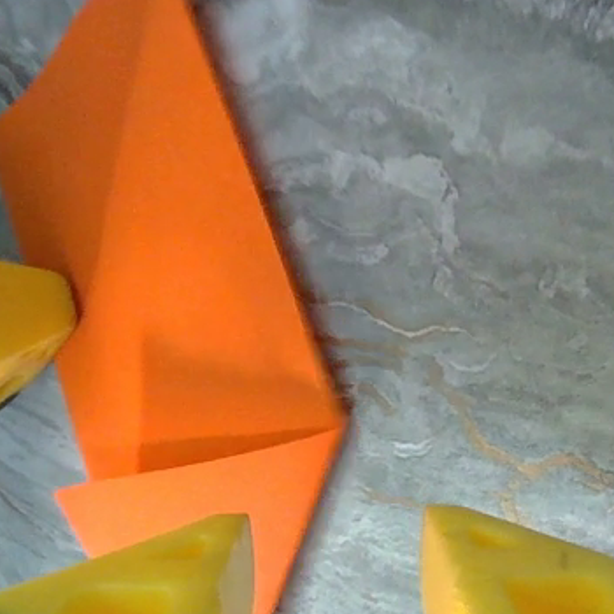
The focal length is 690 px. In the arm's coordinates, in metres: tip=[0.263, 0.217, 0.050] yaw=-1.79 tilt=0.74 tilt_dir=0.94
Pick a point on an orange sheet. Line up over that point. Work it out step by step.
Orange sheet: at (200, 392)
Going straight down, the gripper lands at: (460, 461)
Offset right in the picture ≈ -0.063 m
Offset up in the picture ≈ 0.001 m
Picture right, in the arm's axes = (cos(yaw), sin(yaw)) = (cos(-1.79), sin(-1.79)) = (-0.217, -0.976)
Picture up, in the arm's axes = (-sin(yaw), cos(yaw)) = (0.976, -0.217)
Move = offset right × picture right + offset up × picture up = -0.063 × (-0.217, -0.976) + 0.001 × (0.976, -0.217) = (0.015, 0.061) m
New position = tip + move = (0.263, 0.217) + (0.015, 0.061) = (0.278, 0.278) m
Distance to move = √(0.015² + 0.061²) = 0.063 m
Lined up before moving (within 0.02 m)? 0.063 ≥ 0.02, so no
